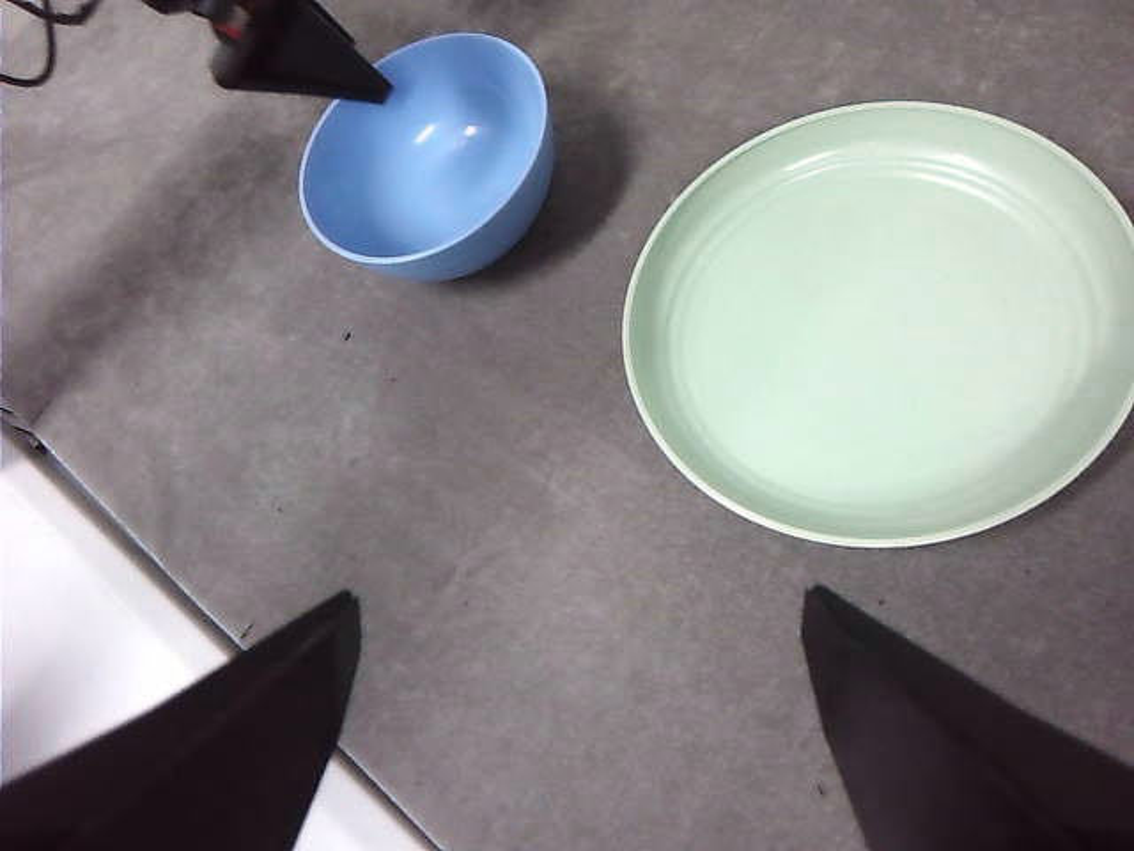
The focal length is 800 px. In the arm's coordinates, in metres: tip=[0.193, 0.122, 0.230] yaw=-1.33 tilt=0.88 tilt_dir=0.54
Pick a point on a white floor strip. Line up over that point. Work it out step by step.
White floor strip: at (108, 674)
Going straight down, the gripper lands at: (769, 737)
Offset right in the picture ≈ -0.315 m
Offset up in the picture ≈ 0.035 m
Picture right, in the arm's axes = (cos(yaw), sin(yaw)) = (cos(-1.33), sin(-1.33)) = (0.238, -0.971)
Picture up, in the arm's axes = (-sin(yaw), cos(yaw)) = (0.971, 0.238)
Move = offset right · picture right + offset up · picture up = -0.315 · (0.238, -0.971) + 0.035 · (0.971, 0.238) = (-0.041, 0.314) m
Target = tip + move = (0.193, 0.122) + (-0.041, 0.314) = (0.152, 0.436) m
Length of the move = √((-0.041)² + 0.314²) = 0.317 m
Lined up before moving (within 0.02 m)? 0.317 ≥ 0.02, so no
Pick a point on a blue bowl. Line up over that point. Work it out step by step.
Blue bowl: at (426, 149)
Going straight down, the gripper lands at: (769, 737)
Offset right in the picture ≈ -0.154 m
Offset up in the picture ≈ 0.308 m
Picture right, in the arm's axes = (cos(yaw), sin(yaw)) = (cos(-1.33), sin(-1.33)) = (0.238, -0.971)
Picture up, in the arm's axes = (-sin(yaw), cos(yaw)) = (0.971, 0.238)
Move = offset right · picture right + offset up · picture up = -0.154 · (0.238, -0.971) + 0.308 · (0.971, 0.238) = (0.262, 0.223) m
Target = tip + move = (0.193, 0.122) + (0.262, 0.223) = (0.455, 0.345) m
Length of the move = √(0.262² + 0.223²) = 0.344 m
Lined up before moving (within 0.02 m)? 0.344 ≥ 0.02, so no
